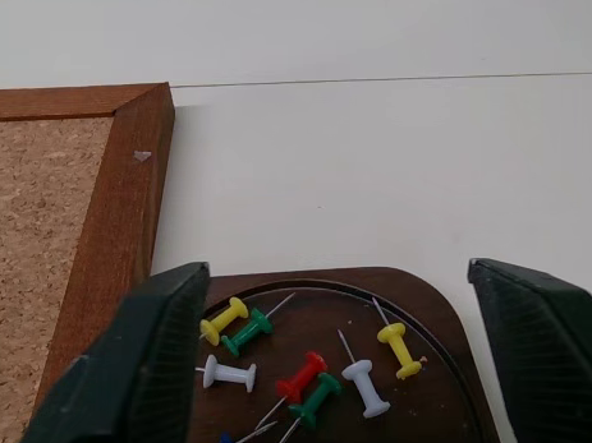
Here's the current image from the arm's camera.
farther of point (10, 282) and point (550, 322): point (10, 282)
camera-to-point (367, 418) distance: 125 millimetres
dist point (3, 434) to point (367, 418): 88 millimetres
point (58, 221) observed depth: 158 millimetres
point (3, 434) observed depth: 116 millimetres
